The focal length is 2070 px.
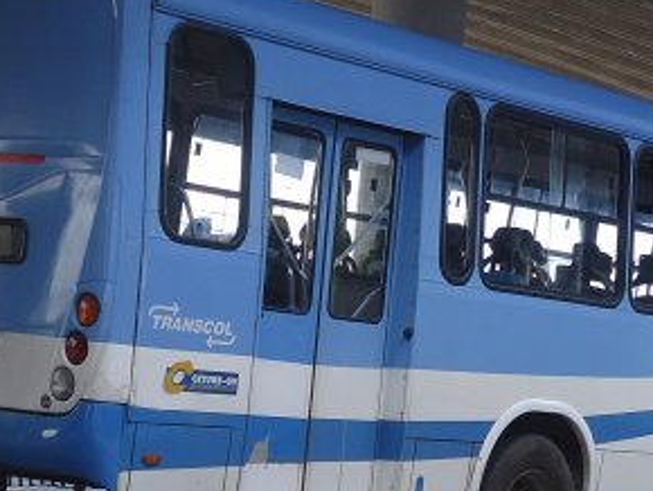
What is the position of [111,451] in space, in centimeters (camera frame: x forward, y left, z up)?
(1017, 105, -101)

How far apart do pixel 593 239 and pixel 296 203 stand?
8.76ft

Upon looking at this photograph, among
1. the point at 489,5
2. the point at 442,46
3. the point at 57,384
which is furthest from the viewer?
the point at 489,5

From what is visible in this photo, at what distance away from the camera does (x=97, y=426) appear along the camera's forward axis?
10130 mm

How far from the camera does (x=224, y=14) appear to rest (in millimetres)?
10796

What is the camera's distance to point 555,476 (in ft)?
42.1

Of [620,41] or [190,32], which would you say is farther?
[620,41]

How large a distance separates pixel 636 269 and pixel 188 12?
4169 mm

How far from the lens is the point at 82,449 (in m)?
10.1

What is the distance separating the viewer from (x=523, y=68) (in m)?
12.8

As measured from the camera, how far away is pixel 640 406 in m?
13.6

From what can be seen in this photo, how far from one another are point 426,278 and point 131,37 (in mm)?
2464

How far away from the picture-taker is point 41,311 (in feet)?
33.9

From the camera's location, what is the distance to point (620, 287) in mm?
13368

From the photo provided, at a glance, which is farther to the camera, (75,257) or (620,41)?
(620,41)

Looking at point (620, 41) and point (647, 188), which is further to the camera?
point (620, 41)

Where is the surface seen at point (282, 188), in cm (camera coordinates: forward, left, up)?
(1110, 23, 31)

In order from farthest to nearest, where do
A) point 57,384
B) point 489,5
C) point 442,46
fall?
point 489,5
point 442,46
point 57,384

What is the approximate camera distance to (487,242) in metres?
12.3

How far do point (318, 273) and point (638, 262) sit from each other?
2.99m

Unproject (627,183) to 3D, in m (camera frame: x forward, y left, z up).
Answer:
(13.33, -1.94, 0.40)

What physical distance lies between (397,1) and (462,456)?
24.9ft

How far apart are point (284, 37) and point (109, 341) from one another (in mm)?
1999
